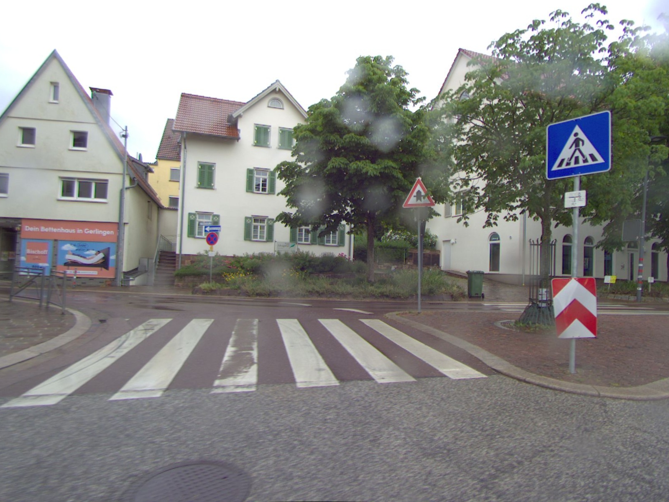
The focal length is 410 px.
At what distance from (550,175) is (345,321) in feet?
17.2

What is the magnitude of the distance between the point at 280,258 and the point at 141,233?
35.7 feet

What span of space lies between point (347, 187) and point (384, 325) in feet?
27.3

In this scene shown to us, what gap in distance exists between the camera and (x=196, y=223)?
2277 cm

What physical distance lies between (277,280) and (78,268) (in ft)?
38.1

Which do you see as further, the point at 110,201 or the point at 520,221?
the point at 520,221

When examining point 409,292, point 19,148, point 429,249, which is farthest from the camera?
point 429,249

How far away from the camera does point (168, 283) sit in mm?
21105

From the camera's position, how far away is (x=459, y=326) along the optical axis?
867 cm

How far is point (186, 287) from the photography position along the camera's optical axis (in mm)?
20225

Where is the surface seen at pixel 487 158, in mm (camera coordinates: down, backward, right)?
(-2311, -10864, 3971)

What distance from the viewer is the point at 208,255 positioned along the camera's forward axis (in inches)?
830

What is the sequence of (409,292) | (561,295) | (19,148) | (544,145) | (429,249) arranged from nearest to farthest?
(561,295) < (544,145) < (409,292) < (19,148) < (429,249)

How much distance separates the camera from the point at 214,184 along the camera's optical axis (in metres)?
22.9

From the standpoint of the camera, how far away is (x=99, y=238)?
2121 centimetres

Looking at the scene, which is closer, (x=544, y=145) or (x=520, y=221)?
(x=544, y=145)

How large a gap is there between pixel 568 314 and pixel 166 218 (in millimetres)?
32314

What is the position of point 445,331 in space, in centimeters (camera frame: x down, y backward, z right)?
(152, -817, 218)

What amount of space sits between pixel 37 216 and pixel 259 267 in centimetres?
1190

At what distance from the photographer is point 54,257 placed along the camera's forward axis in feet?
68.4

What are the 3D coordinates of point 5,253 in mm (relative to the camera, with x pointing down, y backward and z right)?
(145, -22966, -18858)

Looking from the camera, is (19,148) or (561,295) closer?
(561,295)

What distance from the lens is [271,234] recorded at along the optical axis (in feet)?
78.1
